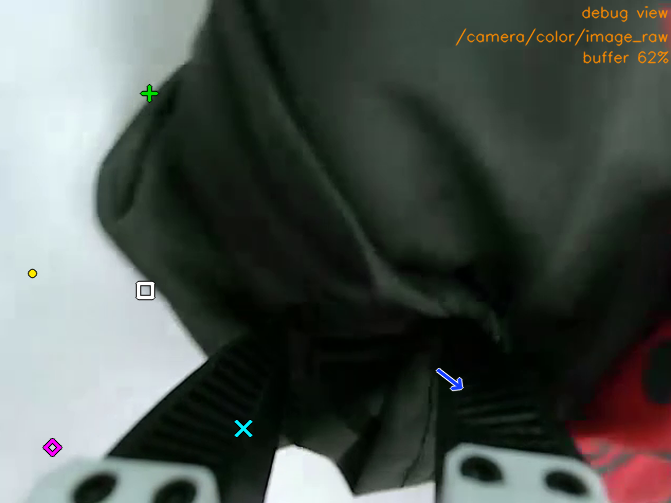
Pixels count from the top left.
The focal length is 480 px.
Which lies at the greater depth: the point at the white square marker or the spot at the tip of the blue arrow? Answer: point at the white square marker
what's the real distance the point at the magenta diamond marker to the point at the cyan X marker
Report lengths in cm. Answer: 15.5
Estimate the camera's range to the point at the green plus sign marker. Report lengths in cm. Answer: 17.3
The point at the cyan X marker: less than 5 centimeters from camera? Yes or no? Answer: no
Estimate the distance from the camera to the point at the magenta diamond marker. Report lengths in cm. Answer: 19.6
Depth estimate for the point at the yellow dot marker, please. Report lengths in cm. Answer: 18.9
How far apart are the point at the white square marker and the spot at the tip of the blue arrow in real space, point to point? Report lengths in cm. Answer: 13.3
